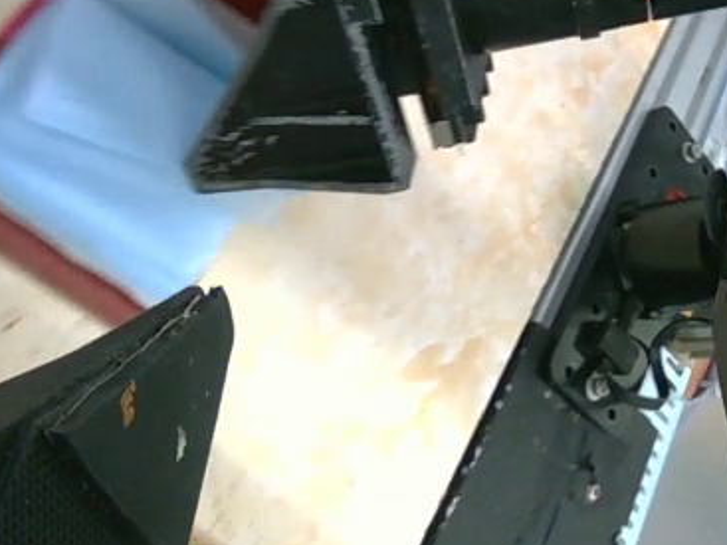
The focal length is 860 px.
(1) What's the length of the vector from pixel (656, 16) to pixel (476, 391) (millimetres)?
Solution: 224
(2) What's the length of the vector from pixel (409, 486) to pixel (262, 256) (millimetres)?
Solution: 122
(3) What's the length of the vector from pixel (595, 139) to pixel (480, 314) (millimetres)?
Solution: 139
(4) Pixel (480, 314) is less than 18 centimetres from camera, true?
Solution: no
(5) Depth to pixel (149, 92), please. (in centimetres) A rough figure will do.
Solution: 31
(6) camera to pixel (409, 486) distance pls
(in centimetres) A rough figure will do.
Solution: 39
